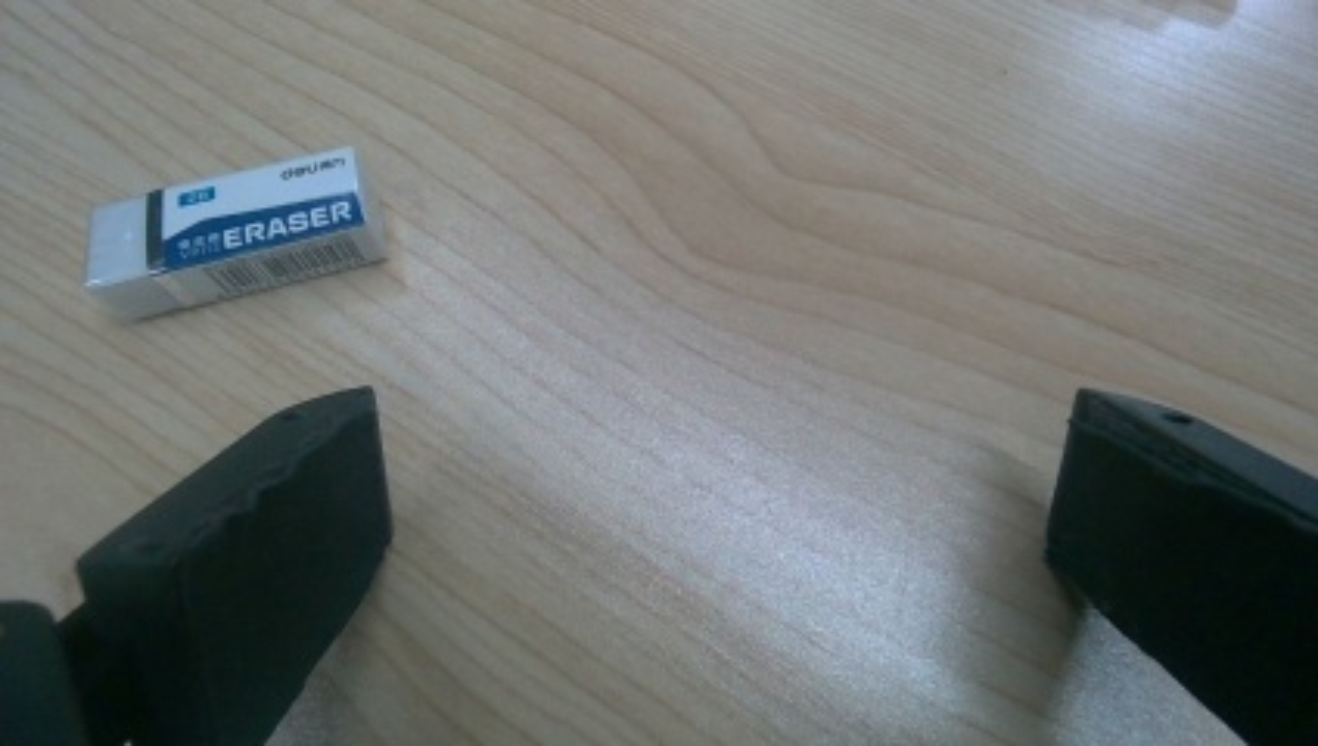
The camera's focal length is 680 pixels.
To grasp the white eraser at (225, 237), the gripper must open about 1.9 centimetres.
